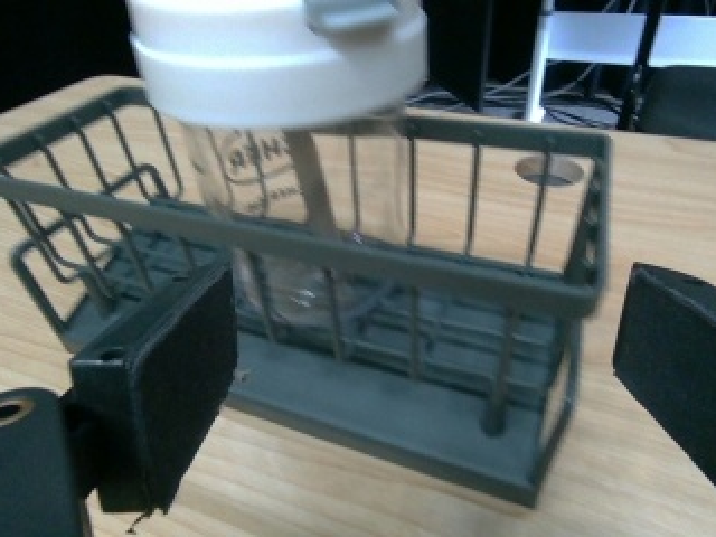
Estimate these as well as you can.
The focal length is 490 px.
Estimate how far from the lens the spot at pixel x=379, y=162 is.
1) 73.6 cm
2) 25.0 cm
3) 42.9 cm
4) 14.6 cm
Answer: 4
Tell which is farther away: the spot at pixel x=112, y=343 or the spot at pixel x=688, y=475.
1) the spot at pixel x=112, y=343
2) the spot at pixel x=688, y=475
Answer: 2
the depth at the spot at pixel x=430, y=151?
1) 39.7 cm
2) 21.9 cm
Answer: 1
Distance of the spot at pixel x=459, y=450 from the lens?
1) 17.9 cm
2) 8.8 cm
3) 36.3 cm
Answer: 1
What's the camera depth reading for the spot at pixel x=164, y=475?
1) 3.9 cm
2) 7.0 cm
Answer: 2
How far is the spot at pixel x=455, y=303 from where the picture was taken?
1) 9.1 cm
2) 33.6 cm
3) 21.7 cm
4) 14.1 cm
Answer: 3
